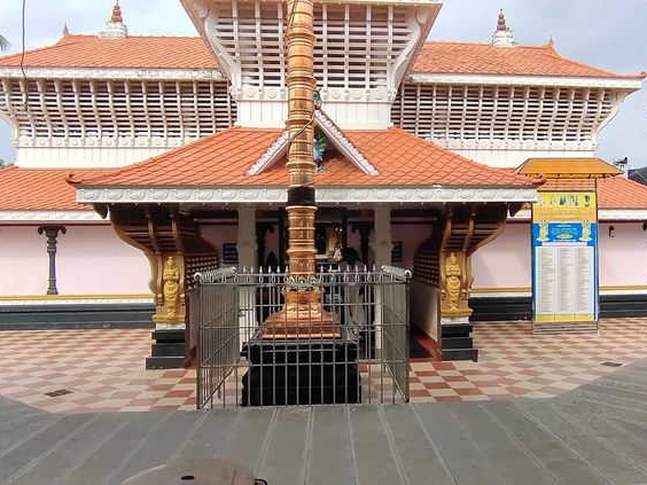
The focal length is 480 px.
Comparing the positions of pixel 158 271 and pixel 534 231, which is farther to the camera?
pixel 534 231

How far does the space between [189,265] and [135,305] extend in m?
3.63

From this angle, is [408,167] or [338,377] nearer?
[338,377]

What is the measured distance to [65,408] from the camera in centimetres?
487

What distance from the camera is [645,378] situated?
4.41 meters

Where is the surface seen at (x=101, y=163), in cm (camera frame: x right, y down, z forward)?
(-437, -157, 984)

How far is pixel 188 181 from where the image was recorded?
5.53 m

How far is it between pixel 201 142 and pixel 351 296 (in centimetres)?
300

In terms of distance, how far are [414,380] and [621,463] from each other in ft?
9.75

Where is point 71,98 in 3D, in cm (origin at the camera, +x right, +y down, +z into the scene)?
(-481, -278, 959)

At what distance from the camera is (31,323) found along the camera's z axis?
953 cm

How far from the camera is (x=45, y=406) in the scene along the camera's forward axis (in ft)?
16.4

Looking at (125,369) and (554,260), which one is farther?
(554,260)

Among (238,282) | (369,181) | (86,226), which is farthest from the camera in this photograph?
(86,226)

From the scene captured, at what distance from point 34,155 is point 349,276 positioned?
27.6 ft

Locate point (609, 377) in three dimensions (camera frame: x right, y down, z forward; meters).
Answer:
(2.82, 1.33, 4.49)

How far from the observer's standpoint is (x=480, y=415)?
3.36 m

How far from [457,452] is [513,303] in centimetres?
727

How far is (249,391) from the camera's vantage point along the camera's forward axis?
418cm

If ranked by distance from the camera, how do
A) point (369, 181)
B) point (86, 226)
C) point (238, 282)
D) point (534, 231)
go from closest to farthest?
point (238, 282), point (369, 181), point (534, 231), point (86, 226)

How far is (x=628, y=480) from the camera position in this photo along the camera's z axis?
240 cm

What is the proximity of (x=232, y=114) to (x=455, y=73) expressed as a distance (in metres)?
4.42

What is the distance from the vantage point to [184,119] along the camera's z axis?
9.58 metres
